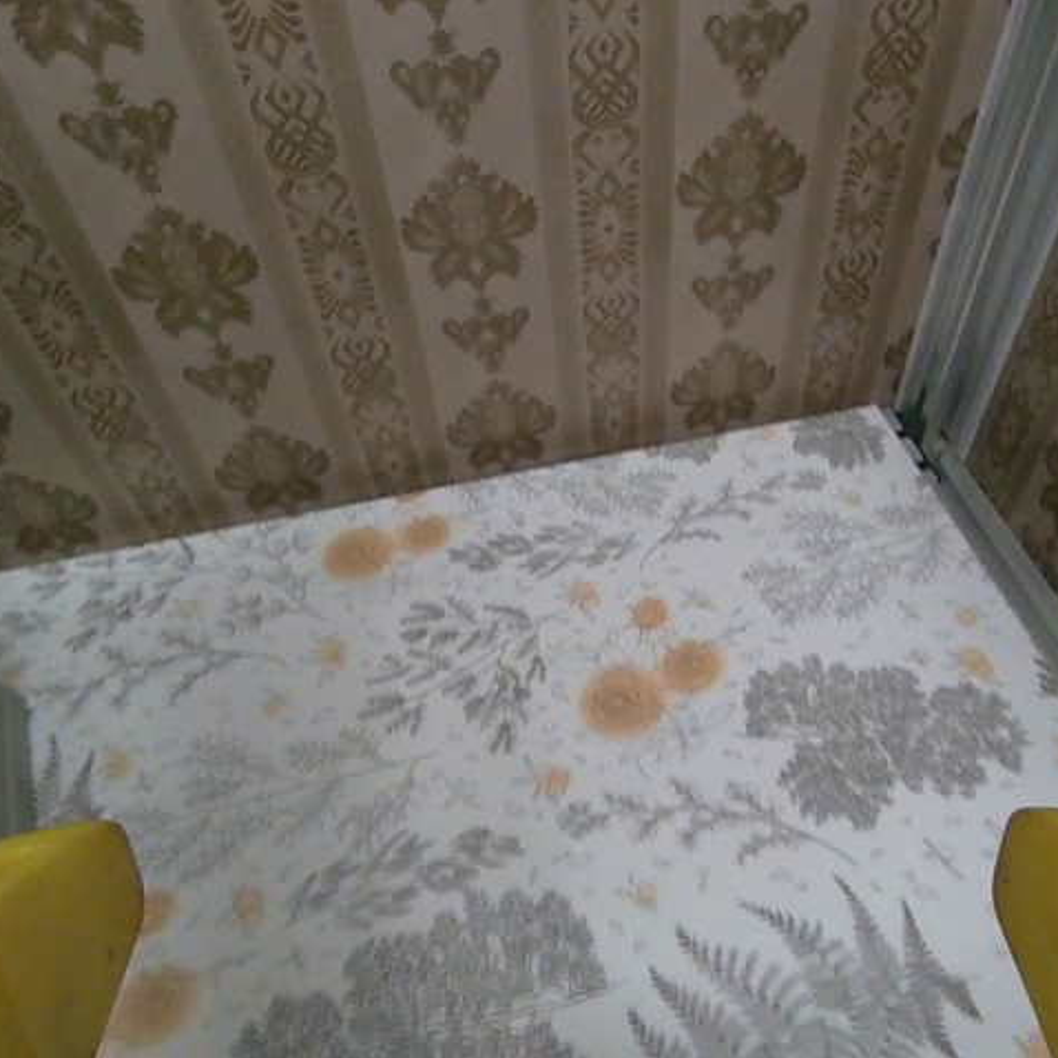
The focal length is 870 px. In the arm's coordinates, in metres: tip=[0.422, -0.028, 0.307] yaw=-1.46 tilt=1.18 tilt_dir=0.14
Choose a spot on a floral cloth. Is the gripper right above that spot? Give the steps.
Floral cloth: pixel (642, 751)
Where the gripper would land: below the picture
Error right in the picture ≈ 0.017 m
Error up in the picture ≈ 0.165 m
Picture right, in the arm's axes = (cos(yaw), sin(yaw)) = (cos(-1.46), sin(-1.46)) = (0.111, -0.994)
Picture up, in the arm's axes = (-sin(yaw), cos(yaw)) = (0.994, 0.111)
Move = error right · picture right + error up · picture up = 0.017 · (0.111, -0.994) + 0.165 · (0.994, 0.111) = (0.166, 0.001) m
Goal = tip + move = (0.422, -0.028) + (0.166, 0.001) = (0.588, -0.027) m
Distance to move = √(0.166² + 0.001²) = 0.166 m
Lined up (within 0.02 m)? 0.166 ≥ 0.02, so no
